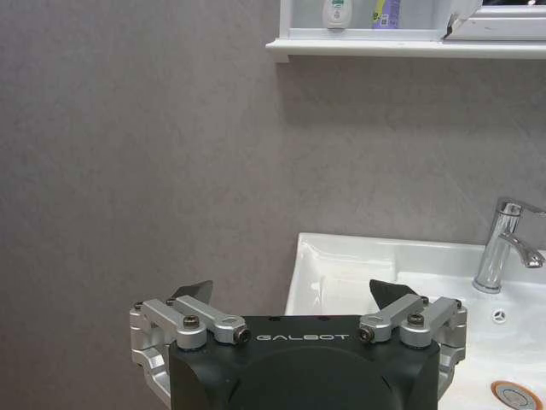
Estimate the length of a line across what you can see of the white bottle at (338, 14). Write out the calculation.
Physical size ≈ 4.9 cm
Edges: (322, 14), (351, 14)
Size in the image = 351 − 322 = 29 px
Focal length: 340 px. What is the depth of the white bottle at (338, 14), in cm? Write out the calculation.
Depth = focal length × physical size ÷ size in the image = 340 × 4.9 ÷ 29 = 57.4 cm
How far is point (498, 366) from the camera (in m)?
0.624
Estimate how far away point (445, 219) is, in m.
0.722
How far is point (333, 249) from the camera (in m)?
0.728
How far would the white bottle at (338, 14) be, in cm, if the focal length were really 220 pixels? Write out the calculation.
Depth = focal length × physical size ÷ size in the image = 220 × 4.9 ÷ 29 = 37.2 cm
